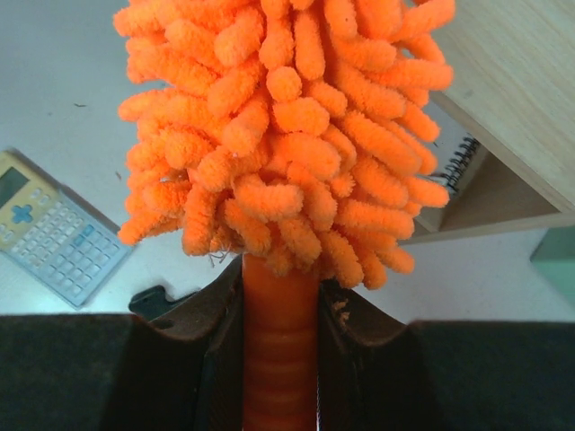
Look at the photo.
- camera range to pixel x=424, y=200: 10.4 cm
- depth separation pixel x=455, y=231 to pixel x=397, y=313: 13.3 cm
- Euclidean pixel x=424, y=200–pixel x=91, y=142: 38.8 cm
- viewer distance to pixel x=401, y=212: 10.0 cm
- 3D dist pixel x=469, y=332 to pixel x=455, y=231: 28.7 cm
